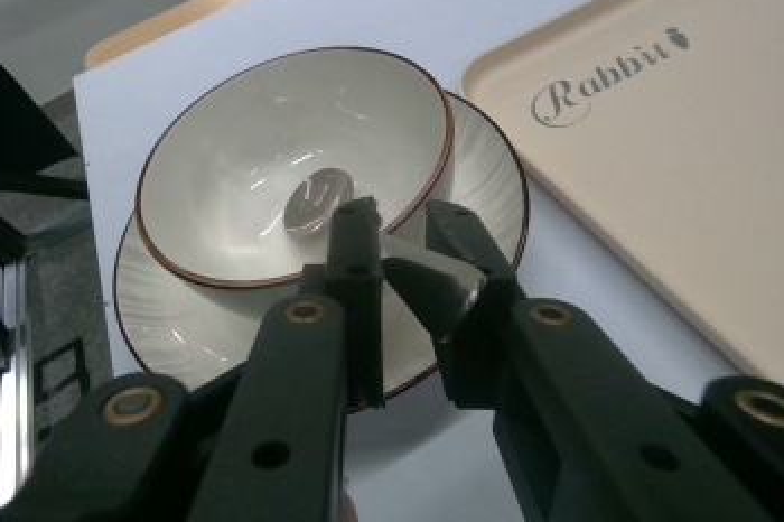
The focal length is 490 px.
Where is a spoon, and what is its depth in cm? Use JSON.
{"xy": [325, 196], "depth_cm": 20.6}
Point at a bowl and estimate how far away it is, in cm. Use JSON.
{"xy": [229, 162], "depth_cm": 20.8}
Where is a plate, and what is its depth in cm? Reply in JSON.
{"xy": [162, 310], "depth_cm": 20.7}
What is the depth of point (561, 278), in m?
0.202
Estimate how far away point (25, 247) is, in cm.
132.4
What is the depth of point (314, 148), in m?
0.216
